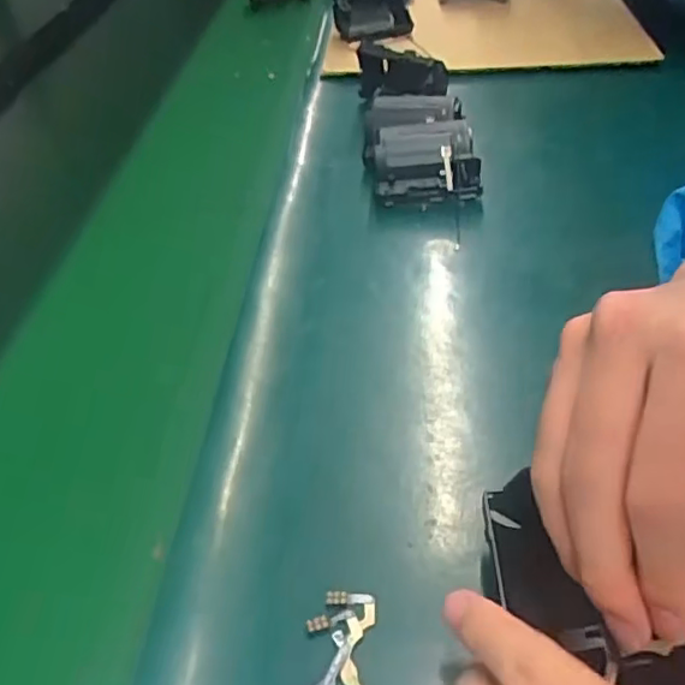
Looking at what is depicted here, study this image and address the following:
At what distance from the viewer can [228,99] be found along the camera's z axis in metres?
0.785

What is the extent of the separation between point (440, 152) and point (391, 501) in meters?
0.242

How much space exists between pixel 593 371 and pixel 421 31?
0.669 meters

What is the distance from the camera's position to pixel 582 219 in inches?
16.92

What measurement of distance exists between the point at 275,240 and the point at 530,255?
155mm

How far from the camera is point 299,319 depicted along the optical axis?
373 millimetres

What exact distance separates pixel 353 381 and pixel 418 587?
11.2 centimetres

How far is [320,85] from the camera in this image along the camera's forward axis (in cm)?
59.2

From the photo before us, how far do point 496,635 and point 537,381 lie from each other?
0.510 ft

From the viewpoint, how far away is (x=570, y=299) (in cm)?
37.7

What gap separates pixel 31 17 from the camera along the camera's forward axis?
126.7cm

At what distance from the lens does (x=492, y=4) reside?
2.379 ft

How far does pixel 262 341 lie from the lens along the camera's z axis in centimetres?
36.7

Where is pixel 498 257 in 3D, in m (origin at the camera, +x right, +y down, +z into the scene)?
(0.093, -0.051, 0.405)

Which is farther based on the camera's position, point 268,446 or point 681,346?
point 268,446

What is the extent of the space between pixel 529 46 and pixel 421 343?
573 mm

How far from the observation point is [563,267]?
0.396m

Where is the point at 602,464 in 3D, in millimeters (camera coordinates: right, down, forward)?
(74, 34, 192)

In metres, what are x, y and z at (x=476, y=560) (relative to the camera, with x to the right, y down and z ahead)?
(0.052, 0.084, 0.265)

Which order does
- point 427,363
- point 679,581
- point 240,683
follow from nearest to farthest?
point 679,581
point 240,683
point 427,363

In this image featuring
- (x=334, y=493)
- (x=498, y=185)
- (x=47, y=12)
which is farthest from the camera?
(x=47, y=12)

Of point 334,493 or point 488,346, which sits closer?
point 334,493
